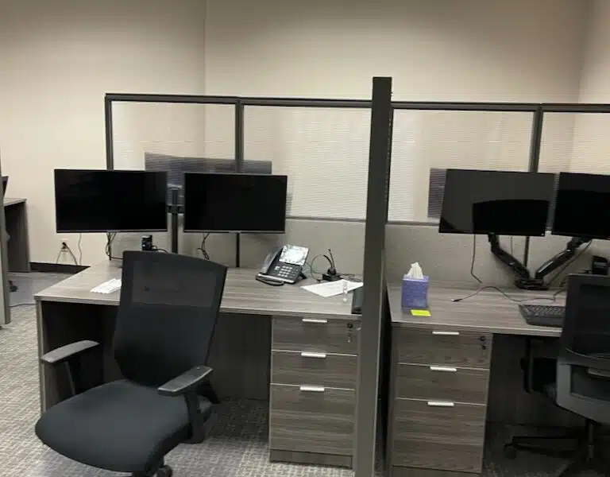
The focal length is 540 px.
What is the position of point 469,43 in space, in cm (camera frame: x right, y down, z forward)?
(147, -174, 485)

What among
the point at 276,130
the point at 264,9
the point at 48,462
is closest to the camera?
the point at 48,462

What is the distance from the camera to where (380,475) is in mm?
2400

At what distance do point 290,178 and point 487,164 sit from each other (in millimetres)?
1271

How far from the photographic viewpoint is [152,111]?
13.0ft

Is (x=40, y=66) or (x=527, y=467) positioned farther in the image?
(x=40, y=66)

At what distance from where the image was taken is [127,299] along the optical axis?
7.14ft

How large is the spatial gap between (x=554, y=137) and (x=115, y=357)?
272cm

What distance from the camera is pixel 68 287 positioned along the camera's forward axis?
262 cm

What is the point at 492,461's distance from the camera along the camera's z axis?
8.30 ft

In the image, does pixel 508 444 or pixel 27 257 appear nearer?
pixel 508 444

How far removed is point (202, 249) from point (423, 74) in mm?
2966

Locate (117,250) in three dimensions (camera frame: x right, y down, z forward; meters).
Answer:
(-1.09, 0.07, 3.17)

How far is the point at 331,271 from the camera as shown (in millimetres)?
2848

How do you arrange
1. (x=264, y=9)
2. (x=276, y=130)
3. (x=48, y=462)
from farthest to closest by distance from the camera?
(x=264, y=9) > (x=276, y=130) > (x=48, y=462)

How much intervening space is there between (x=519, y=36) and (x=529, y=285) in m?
2.93

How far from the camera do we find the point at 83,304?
250cm

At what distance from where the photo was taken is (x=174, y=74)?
17.0 ft

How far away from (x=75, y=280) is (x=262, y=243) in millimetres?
978

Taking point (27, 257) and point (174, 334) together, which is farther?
point (27, 257)

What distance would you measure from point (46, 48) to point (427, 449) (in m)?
5.02

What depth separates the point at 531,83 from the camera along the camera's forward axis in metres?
4.84

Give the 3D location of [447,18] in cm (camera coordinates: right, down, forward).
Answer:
(127, -195, 484)
